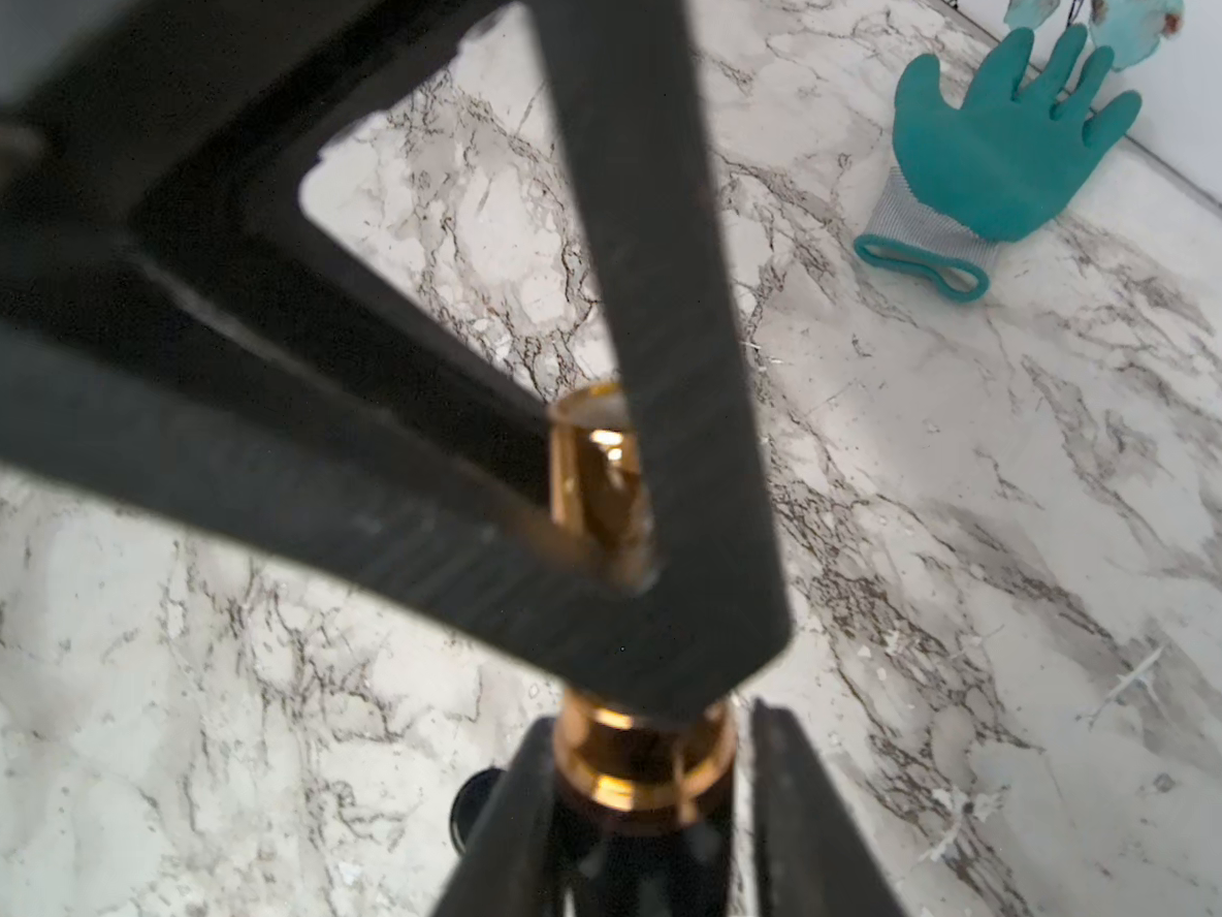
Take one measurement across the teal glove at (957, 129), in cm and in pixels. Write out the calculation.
True size ≈ 11.5 cm
Endpoints: (899, 82), (1057, 212)
Size in the image = sqrt((1057 - 899)^2 + (212 - 82)^2) = 205 px
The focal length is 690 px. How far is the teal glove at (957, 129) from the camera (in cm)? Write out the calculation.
Depth = focal length * true size / size in the image = 690 * 11.5 / 205 = 38.7 cm
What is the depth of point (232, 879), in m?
0.224
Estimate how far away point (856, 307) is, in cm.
34.8
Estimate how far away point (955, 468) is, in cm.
30.2
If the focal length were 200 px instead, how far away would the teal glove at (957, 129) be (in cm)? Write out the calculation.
Depth = focal length * true size / size in the image = 200 * 11.5 / 205 = 11.2 cm
